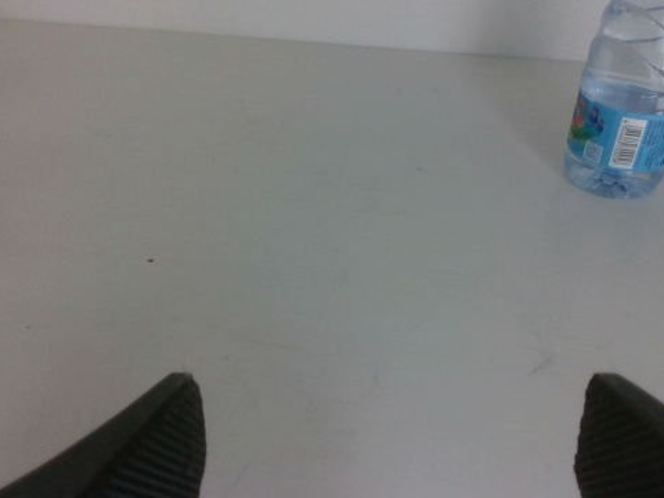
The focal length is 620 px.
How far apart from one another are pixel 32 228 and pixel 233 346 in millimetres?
158

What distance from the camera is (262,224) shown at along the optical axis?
378 millimetres

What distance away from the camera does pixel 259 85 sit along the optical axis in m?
0.535

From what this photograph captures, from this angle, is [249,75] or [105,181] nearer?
[105,181]

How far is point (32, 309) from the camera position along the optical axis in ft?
1.057

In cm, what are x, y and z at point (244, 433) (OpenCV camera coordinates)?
(-3.6, 7.7, 26.4)

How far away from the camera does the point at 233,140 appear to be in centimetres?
46.0

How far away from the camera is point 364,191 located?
40.7 centimetres

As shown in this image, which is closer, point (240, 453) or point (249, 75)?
point (240, 453)

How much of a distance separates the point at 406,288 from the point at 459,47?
34.4 centimetres

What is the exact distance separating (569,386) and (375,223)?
15.0 cm

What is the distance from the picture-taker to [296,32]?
61.1 centimetres

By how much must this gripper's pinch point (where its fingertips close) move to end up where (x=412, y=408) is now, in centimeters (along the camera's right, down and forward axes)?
(2.3, 3.9, 15.5)

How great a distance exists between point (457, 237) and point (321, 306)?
99 millimetres

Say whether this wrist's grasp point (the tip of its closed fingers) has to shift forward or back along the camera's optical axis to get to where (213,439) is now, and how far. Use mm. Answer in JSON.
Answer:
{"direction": "forward", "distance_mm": 144}

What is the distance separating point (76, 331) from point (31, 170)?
0.538 ft

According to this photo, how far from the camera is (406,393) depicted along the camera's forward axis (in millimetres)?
279

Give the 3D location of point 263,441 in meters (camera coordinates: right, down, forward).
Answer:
(-0.028, 0.080, 0.260)

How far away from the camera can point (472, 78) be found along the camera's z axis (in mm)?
551

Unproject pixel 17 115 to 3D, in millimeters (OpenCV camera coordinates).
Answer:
(-237, -101, 486)

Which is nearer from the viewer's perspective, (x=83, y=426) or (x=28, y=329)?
(x=83, y=426)

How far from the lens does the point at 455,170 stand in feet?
1.409

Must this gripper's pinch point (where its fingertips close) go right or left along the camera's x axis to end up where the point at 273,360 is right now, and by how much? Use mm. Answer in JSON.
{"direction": "left", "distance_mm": 39}

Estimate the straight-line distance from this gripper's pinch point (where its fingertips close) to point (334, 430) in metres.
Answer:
0.153

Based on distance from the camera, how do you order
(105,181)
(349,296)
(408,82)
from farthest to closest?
(408,82) → (105,181) → (349,296)

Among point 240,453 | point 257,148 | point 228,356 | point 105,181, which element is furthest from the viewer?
point 257,148

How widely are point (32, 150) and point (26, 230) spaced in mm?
96
